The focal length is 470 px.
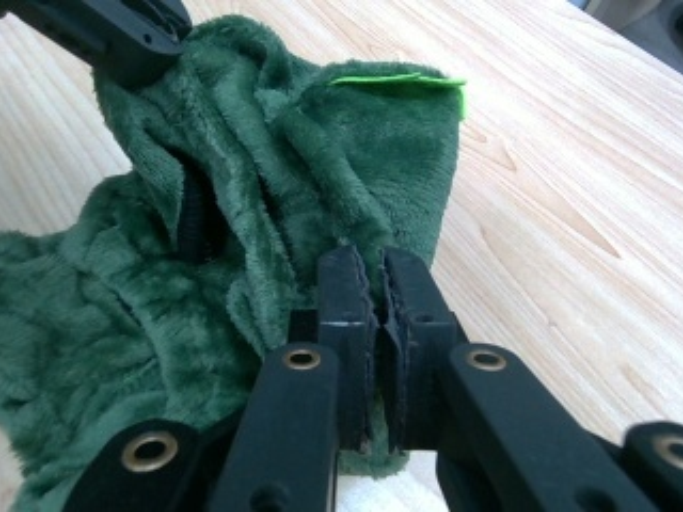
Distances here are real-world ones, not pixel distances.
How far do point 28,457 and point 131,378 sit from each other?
0.040m

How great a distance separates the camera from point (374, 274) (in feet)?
0.324

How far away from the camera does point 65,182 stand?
8.82 inches

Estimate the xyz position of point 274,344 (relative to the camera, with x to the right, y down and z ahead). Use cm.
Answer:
(-1.5, 2.0, 10.4)

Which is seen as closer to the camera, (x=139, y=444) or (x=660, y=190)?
(x=139, y=444)

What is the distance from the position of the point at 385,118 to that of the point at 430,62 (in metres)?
0.225

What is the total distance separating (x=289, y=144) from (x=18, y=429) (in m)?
0.134

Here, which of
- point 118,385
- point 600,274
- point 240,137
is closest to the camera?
point 240,137

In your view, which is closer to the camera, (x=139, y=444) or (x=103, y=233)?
(x=139, y=444)

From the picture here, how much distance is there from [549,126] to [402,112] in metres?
0.219

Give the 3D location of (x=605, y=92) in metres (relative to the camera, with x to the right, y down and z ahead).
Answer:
(0.181, -0.112, 0.322)

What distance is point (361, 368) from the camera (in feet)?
0.251

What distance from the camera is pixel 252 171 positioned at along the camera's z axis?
0.429ft

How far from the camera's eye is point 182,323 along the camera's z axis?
0.541 feet

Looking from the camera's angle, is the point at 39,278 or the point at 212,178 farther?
the point at 39,278

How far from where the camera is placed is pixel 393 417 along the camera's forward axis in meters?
0.078

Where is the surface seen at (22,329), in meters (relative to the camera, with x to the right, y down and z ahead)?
(-0.116, 0.027, 0.164)

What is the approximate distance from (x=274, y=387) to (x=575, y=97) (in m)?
0.327

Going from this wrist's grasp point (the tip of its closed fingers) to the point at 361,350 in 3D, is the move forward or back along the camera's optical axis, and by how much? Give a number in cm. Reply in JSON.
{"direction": "back", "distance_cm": 3.6}

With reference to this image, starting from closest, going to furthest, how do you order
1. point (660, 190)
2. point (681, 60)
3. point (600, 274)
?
point (600, 274) < point (660, 190) < point (681, 60)

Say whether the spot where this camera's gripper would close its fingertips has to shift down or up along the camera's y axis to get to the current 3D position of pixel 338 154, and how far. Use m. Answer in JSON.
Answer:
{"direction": "up", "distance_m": 0.029}

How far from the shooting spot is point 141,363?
0.547 feet

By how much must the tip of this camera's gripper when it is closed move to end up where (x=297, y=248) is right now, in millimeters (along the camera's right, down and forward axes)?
(-17, -8, 10)

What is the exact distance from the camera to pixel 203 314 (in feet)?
0.546

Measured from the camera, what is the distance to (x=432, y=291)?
84mm

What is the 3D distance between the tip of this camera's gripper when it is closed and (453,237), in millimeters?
138

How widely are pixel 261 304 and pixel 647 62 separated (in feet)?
1.236
